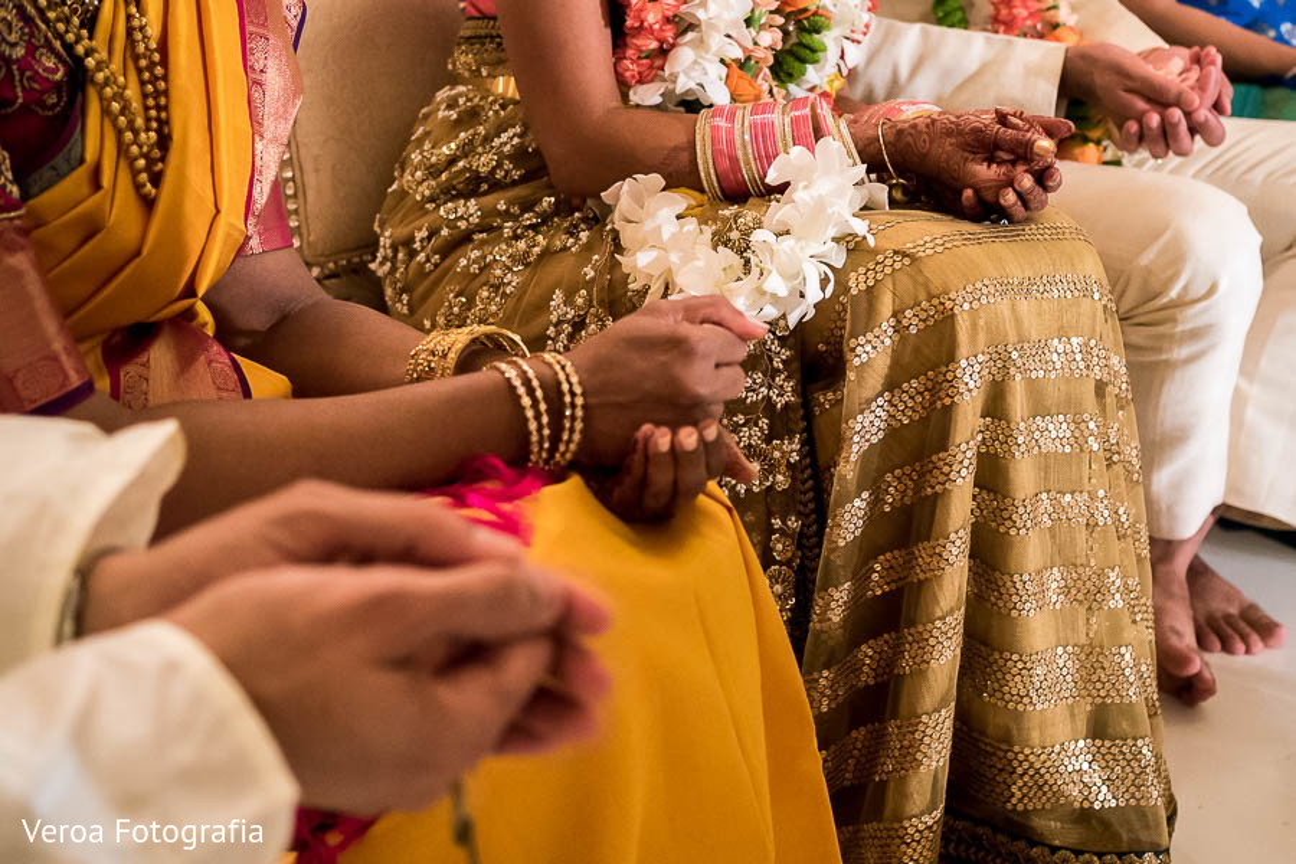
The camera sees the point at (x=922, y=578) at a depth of 0.90 m.
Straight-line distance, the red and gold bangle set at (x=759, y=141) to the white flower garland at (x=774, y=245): 0.10 m.
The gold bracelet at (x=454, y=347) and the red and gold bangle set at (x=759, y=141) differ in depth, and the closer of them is the gold bracelet.
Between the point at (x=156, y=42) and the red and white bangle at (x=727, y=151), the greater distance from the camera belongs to the red and white bangle at (x=727, y=151).
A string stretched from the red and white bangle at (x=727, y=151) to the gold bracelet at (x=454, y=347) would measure 0.25 m.
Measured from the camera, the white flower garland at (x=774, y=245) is 0.87 m away.
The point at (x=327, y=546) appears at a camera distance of 0.54 m.
